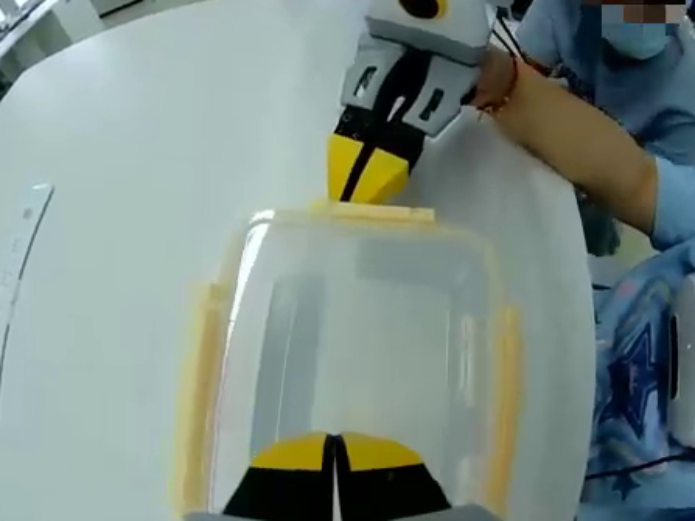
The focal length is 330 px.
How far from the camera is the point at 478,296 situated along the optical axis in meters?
0.222

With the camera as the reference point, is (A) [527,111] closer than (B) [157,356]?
No

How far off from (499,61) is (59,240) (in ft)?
1.463

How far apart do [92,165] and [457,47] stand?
1.220ft

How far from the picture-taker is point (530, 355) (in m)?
0.205

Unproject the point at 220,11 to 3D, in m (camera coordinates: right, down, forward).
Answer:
(-0.206, -0.427, 0.406)

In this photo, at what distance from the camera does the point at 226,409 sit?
0.628 feet

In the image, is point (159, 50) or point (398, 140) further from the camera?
point (159, 50)

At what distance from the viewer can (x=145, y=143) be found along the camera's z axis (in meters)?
0.283

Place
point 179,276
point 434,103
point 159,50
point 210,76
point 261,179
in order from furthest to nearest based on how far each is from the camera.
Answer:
point 159,50, point 210,76, point 261,179, point 179,276, point 434,103

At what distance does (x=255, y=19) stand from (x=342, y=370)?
19.17 inches

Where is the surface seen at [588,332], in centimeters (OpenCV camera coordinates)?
(19.9, 5.5, 21.1)

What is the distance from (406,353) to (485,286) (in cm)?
7.7

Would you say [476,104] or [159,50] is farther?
[159,50]

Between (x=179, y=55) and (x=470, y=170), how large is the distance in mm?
409

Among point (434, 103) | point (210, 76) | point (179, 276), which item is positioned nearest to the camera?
point (434, 103)

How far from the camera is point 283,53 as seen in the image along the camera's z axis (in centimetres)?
33.3

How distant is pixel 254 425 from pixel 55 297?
232mm

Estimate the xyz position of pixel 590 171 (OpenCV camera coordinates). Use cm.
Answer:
(22.8, -8.6, 23.8)

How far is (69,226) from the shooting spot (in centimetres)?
24.8

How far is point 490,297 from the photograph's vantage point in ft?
0.727

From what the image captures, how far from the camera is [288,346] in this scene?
209 mm

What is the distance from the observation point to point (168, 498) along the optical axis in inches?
6.39
